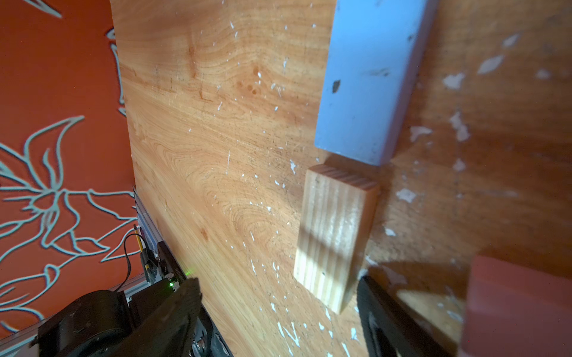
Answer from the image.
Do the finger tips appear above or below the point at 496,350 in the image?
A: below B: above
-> B
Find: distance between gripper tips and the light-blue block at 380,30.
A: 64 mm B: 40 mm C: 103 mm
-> C
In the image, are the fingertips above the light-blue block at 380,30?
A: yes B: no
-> B
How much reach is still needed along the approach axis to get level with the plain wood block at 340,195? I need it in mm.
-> 8 mm
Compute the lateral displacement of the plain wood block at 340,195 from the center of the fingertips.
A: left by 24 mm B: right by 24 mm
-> B
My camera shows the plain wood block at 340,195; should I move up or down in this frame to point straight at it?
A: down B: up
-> B
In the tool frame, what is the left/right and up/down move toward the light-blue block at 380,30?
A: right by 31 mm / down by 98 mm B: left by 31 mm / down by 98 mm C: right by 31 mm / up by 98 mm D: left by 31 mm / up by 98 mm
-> C
